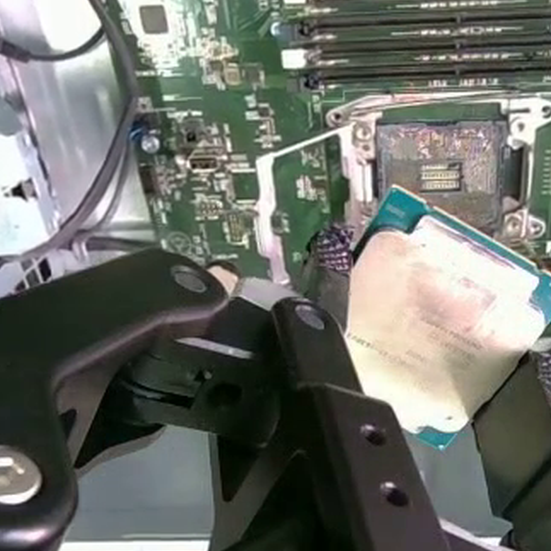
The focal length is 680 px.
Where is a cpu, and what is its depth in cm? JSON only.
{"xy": [451, 319], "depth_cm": 14.2}
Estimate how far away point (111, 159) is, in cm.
27.8
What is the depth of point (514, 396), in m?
0.144
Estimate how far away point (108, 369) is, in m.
0.088
